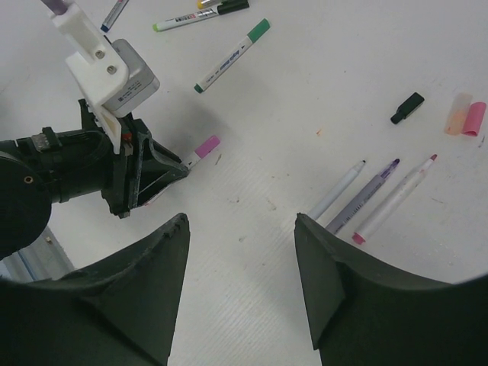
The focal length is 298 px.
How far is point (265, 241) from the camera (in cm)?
31.6
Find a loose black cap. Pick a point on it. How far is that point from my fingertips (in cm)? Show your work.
Where the fingertips would meet: pixel (242, 220), depth: about 14.9 cm
Loose black cap: pixel (406, 108), depth: about 29.1 cm
Forward = object depth - fingertip depth = 29.1 - 14.9 = 14.2 cm
Right of the fingertips: about 16.1 cm
Down from the fingertips: about -9.3 cm
Distance = sqrt(forward^2 + right^2 + down^2) = sqrt(14.2^2 + 16.1^2 + (-9.3)^2) = 23.4 cm
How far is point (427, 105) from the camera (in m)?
0.295
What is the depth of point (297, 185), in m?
0.319
